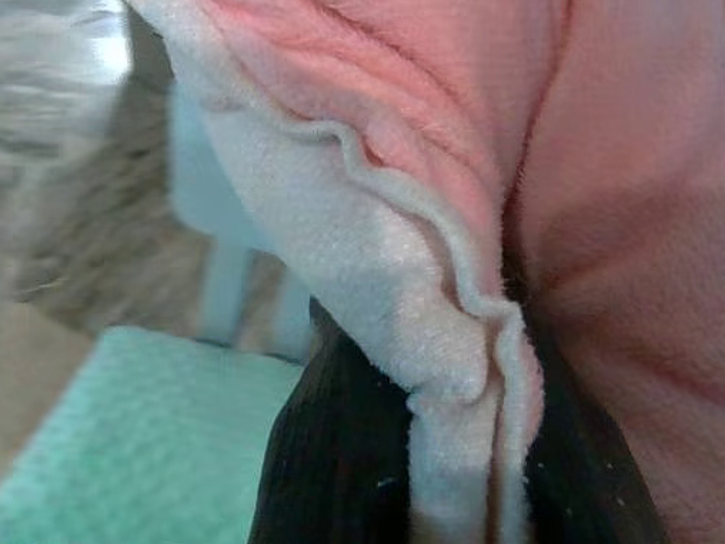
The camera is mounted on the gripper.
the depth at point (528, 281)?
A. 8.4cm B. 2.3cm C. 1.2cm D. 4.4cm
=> A.
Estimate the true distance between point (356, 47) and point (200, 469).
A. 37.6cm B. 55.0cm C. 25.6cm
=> B.
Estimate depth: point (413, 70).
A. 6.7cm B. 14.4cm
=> A.
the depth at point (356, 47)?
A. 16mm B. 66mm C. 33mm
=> B.
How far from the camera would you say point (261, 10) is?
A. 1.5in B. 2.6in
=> B.
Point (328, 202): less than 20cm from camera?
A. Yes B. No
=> A.
